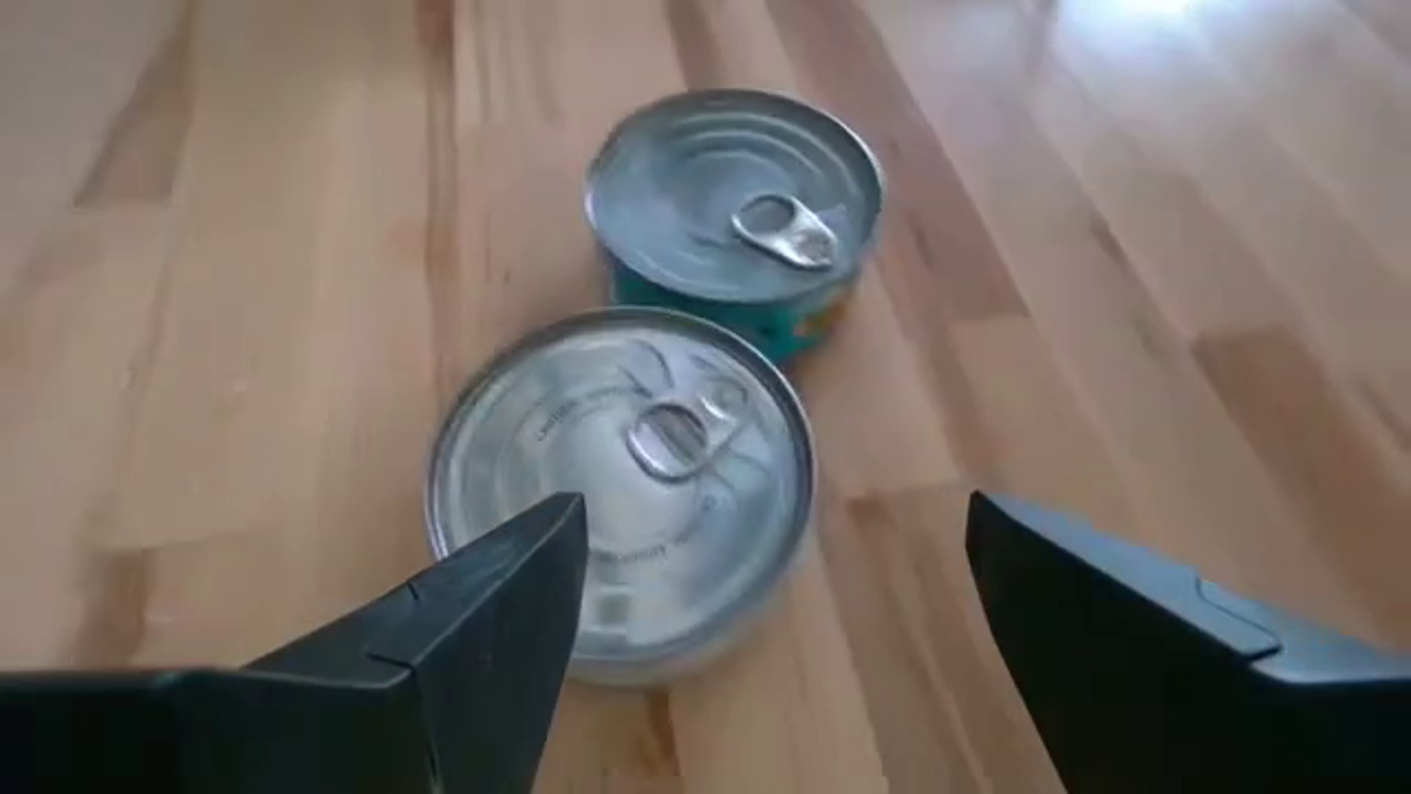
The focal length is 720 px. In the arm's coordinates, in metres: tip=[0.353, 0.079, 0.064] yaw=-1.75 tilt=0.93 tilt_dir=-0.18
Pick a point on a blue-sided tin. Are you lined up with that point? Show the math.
Blue-sided tin: at (733, 201)
Going straight down, the gripper lands at: (765, 641)
Gap right in the picture ≈ -0.007 m
Gap up in the picture ≈ 0.112 m
Picture right, in the arm's axes = (cos(yaw), sin(yaw)) = (cos(-1.75), sin(-1.75)) = (-0.178, -0.984)
Picture up, in the arm's axes = (-sin(yaw), cos(yaw)) = (0.984, -0.178)
Move = gap right · picture right + gap up · picture up = -0.007 · (-0.178, -0.984) + 0.112 · (0.984, -0.178) = (0.111, -0.013) m
Goal = tip + move = (0.353, 0.079) + (0.111, -0.013) = (0.464, 0.066) m
Length of the move = √(0.111² + (-0.013)²) = 0.112 m
Lined up (within 0.02 m)? 0.112 ≥ 0.02, so no
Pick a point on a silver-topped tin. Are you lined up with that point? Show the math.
Silver-topped tin: at (633, 411)
Going straight down, the gripper lands at: (765, 641)
Gap right in the picture ≈ -0.030 m
Gap up in the picture ≈ 0.040 m
Picture right, in the arm's axes = (cos(yaw), sin(yaw)) = (cos(-1.75), sin(-1.75)) = (-0.178, -0.984)
Picture up, in the arm's axes = (-sin(yaw), cos(yaw)) = (0.984, -0.178)
Move = gap right · picture right + gap up · picture up = -0.030 · (-0.178, -0.984) + 0.040 · (0.984, -0.178) = (0.045, 0.022) m
Goal = tip + move = (0.353, 0.079) + (0.045, 0.022) = (0.398, 0.101) m
Length of the move = √(0.045² + 0.022²) = 0.050 m
Lined up (within 0.02 m)? 0.050 ≥ 0.02, so no
